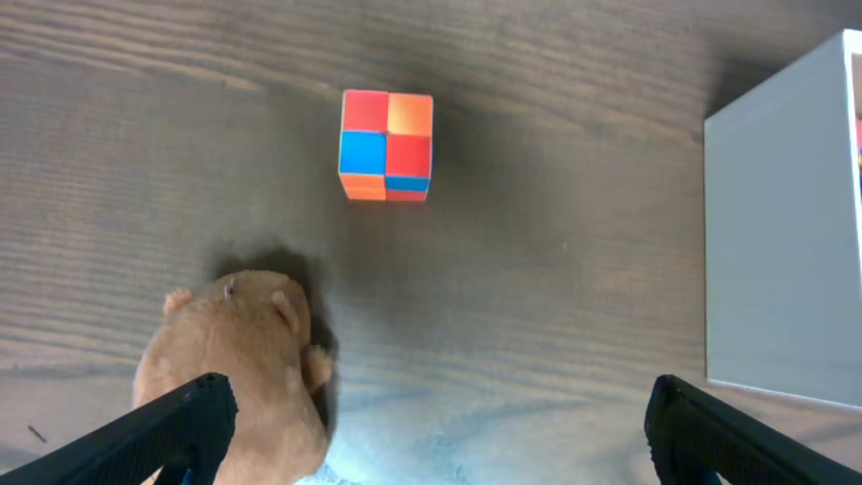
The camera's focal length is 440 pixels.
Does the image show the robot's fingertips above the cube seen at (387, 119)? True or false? False.
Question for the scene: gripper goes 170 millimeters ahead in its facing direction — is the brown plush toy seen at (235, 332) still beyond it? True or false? False.
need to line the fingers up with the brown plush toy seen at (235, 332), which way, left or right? Left.
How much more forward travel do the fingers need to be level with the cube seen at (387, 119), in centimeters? ~17.4 centimeters.
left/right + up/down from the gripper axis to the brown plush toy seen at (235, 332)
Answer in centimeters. Left: 8.6 centimeters / down: 4.6 centimeters.
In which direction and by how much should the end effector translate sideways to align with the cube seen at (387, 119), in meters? Left: 0.026 meters.
